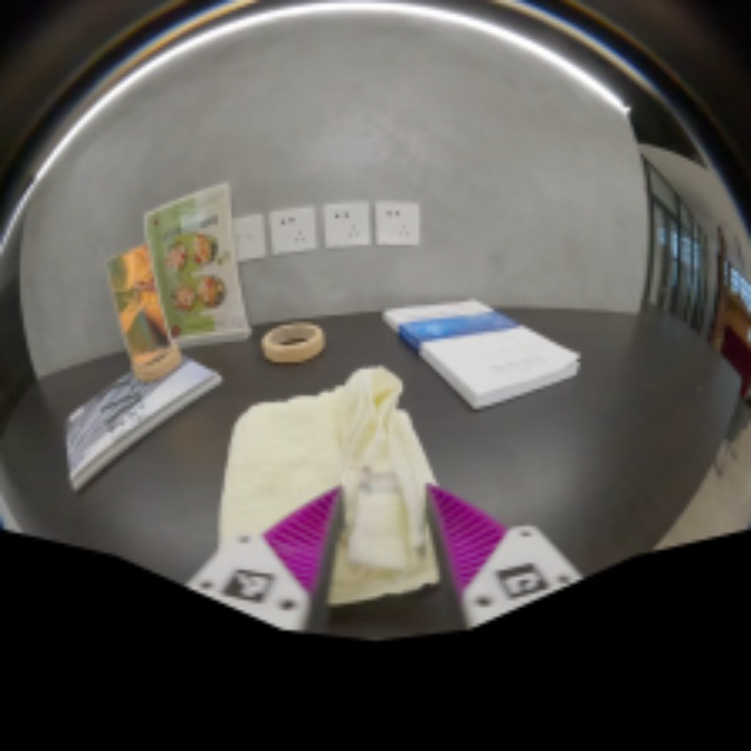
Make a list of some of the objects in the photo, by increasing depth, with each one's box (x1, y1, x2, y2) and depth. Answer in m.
1. white book: [389, 302, 580, 409], 0.388 m
2. green booklet: [144, 184, 251, 349], 0.427 m
3. white wall socket: [235, 215, 268, 262], 0.489 m
4. tape roll: [262, 322, 325, 362], 0.497 m
5. white wall socket: [268, 208, 319, 255], 0.504 m
6. white wall socket: [325, 201, 372, 248], 0.518 m
7. white wall socket: [376, 201, 419, 245], 0.527 m

